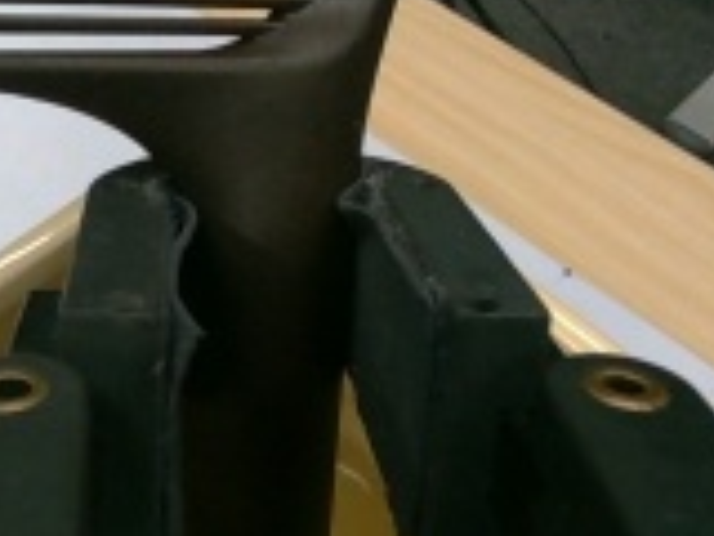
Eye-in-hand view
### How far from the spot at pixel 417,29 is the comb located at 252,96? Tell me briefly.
Roughly 291 mm.

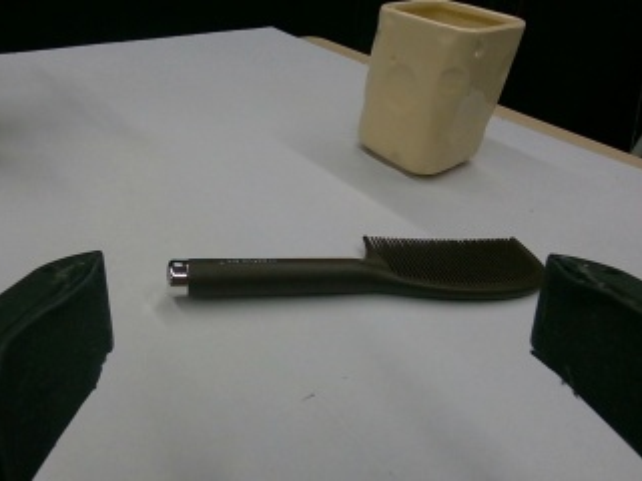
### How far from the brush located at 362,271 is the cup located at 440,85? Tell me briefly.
Roughly 147 mm.

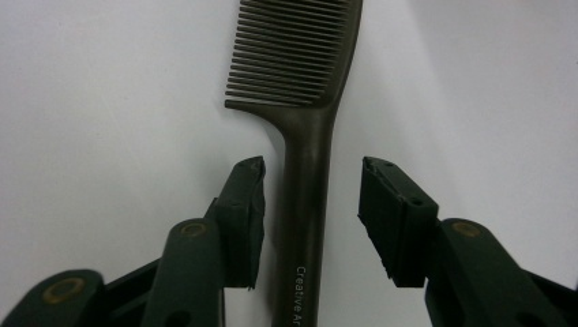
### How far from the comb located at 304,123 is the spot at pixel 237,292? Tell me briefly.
Roughly 79 mm.

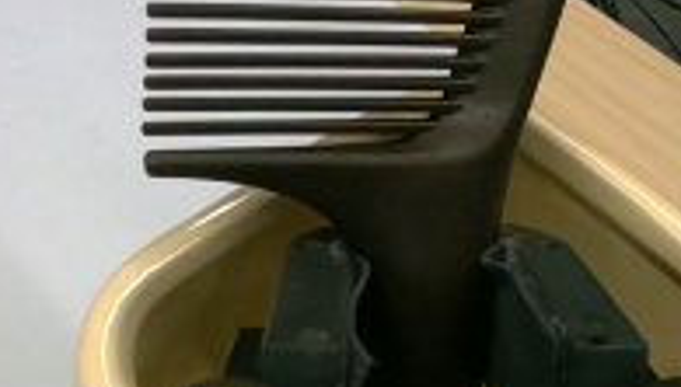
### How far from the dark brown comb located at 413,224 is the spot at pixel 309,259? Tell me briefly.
Roughly 14 mm.

